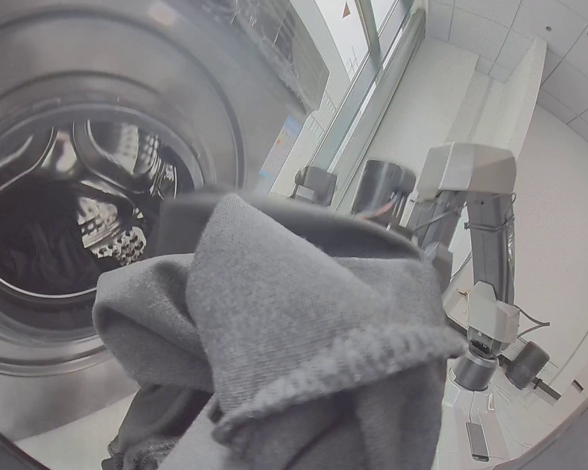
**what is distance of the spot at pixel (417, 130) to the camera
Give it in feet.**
7.3 feet.

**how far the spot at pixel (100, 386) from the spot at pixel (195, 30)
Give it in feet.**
1.9 feet.

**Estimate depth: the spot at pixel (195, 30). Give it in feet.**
0.5 feet.

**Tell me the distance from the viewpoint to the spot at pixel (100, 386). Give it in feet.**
1.0 feet.

